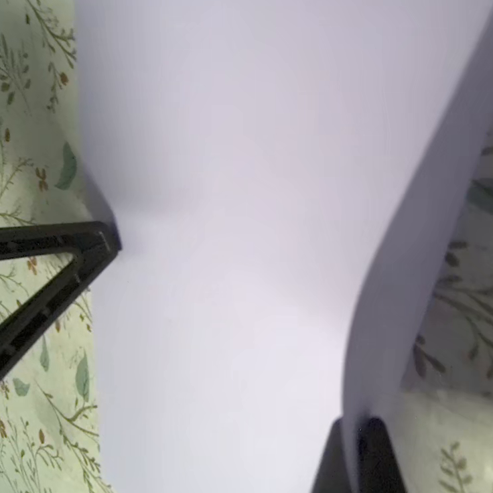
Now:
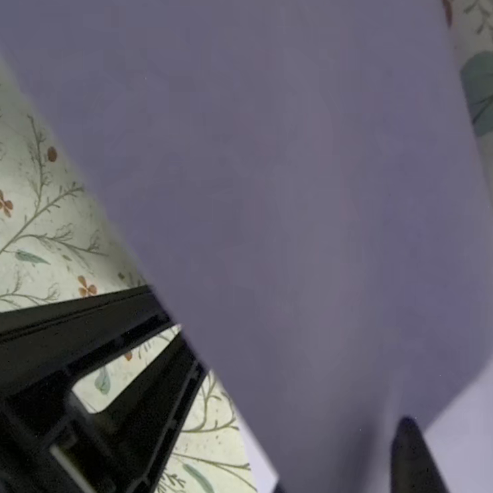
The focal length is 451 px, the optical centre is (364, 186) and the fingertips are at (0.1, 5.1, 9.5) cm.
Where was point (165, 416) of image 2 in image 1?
[5, 340]
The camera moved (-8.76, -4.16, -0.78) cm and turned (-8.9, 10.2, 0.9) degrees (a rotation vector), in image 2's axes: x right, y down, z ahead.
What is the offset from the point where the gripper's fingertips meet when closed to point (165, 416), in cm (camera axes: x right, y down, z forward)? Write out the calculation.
Match in image 1: (5, 340)
Lens distortion: small
Without the rotation = (5, 340) rotated by (8.9, -10.2, -0.9) degrees = (-125, 292)
Disparity in x = -125 - 165 = -290 px
Pixels from centre = -125 - 364 = -489 px
Depth = (focal length * move right - pixels from centre * move ahead) / disparity = (451 * (-8.76) - (-489) * (-0.78)) / (-290) = (-3950.76 - 381.42) / (-290) = -4332.18 / (-290) = 14.9 cm
Right of the camera ~ -6.6 cm
Down from the camera ~ 7.1 cm
From the fingertips = (right, down, depth) - fingertips = (-6.6, 7.1, 14.9) - (0.1, 5.1, 9.5) = (-6.7, 2.0, 5.4) cm
If I closed now, would that point be between the fingertips? no
